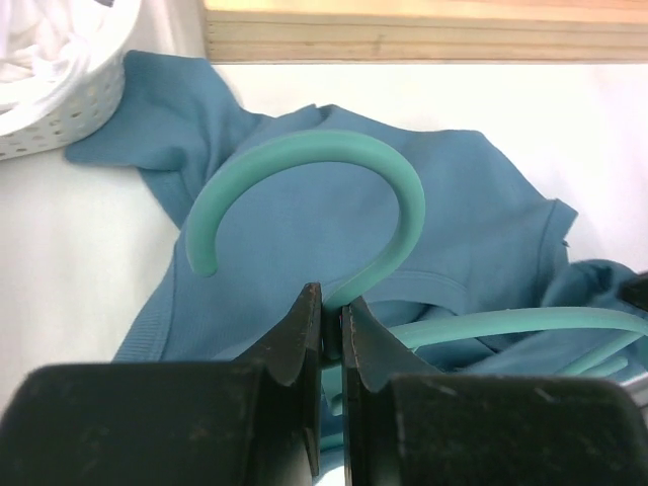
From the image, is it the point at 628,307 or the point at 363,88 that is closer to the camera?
the point at 628,307

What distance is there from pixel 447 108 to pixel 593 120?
0.530 feet

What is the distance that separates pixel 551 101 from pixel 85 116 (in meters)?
0.385

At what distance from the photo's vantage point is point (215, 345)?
197mm

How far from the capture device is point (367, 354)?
0.084 metres

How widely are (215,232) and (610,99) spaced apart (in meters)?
0.456

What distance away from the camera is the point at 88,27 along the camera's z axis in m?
0.219

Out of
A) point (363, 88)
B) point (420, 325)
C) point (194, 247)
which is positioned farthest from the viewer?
point (363, 88)

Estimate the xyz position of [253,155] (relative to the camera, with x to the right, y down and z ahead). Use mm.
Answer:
(-15, -18, 80)

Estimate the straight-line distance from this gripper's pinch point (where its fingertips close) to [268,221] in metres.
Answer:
0.090

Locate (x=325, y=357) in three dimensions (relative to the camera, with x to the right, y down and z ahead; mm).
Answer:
(-1, 35, 122)

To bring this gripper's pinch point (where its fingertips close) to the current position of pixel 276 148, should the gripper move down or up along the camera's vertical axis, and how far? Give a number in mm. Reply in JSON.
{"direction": "up", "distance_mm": 38}

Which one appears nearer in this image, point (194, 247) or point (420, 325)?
point (194, 247)

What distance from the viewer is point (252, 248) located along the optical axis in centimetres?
21.9

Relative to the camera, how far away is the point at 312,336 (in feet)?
0.326

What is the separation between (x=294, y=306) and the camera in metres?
0.121

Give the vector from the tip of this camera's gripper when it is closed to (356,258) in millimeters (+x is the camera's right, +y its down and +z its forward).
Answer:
(16, -10, 87)

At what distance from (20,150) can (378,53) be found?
0.258m

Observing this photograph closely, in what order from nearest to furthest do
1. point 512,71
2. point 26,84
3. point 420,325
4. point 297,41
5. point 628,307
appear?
point 420,325, point 26,84, point 628,307, point 297,41, point 512,71

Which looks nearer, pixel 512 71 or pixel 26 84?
pixel 26 84

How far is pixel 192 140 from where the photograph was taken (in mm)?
244

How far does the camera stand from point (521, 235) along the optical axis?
0.945ft

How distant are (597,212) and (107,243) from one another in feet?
1.280

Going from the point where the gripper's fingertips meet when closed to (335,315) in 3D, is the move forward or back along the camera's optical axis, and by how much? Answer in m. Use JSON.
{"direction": "back", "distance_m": 0.031}

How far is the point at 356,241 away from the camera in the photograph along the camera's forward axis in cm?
24.0

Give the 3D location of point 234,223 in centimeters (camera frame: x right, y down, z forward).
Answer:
(-5.3, -1.1, 21.9)

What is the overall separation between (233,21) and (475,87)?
0.215 m
